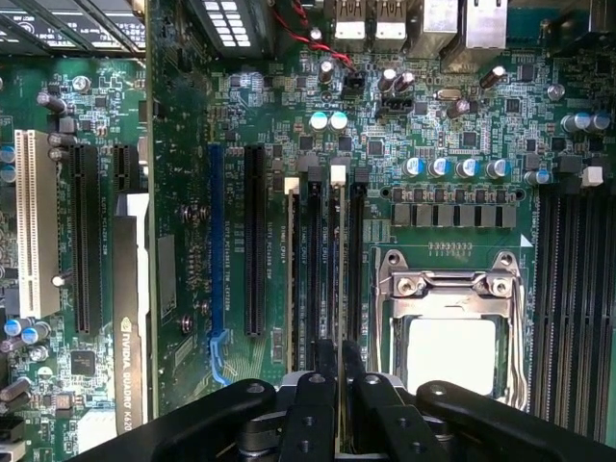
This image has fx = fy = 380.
Query: How much further from the lens than the black expansion card @ (131, 319) is the motherboard @ (452, 124)? Give it in cm. Roughly is fine. Answer in a sentence.
Result: Depth-wise, the motherboard @ (452, 124) exceeds the black expansion card @ (131, 319) by 7 cm.
Query: Distance of the spot at (73, 206) from camera < 41 cm? (yes/no)
Result: Yes
Query: So how much further back is the spot at (558, 388) than the spot at (268, 38), then? Give it in cm. Roughly is fine. Answer in a sentence.
Result: The difference in camera distance, the spot at (558, 388) minus the spot at (268, 38), is 3 cm.
Query: What's the depth of the spot at (231, 162) in this frame? Give it in cm. Roughly is fine. Answer in a sentence.
Result: The camera sees the spot at (231, 162) at a depth of 18 cm.
Query: Estimate the camera's range to the spot at (573, 43). Give it in cm. Roughly is fine. Answer in a sentence.
Result: The distance between the camera and the spot at (573, 43) comes out to 17 cm.
Query: How far apart are the motherboard @ (452, 124) and the black expansion card @ (131, 319) in real space, point to point? Give it in cm. Roughly is fine. Answer in a sentence.
Result: In the real scene, the motherboard @ (452, 124) and the black expansion card @ (131, 319) are separated by 16 cm, point to point.
